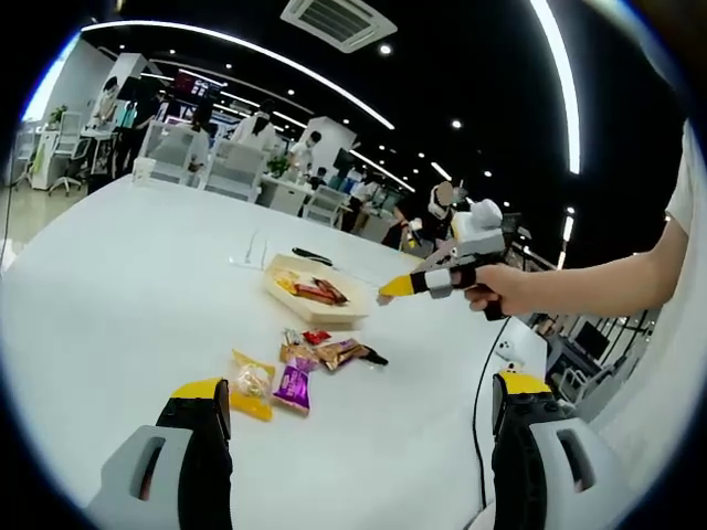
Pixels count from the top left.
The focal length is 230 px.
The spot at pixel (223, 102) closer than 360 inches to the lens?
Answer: Yes
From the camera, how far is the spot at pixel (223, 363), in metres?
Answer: 0.209 metres
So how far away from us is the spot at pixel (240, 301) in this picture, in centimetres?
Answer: 32.1 centimetres
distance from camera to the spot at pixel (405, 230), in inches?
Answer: 65.2 inches
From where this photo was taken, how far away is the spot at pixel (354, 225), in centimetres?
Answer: 485.0 centimetres
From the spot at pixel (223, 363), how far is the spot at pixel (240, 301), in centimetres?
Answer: 12.8 centimetres
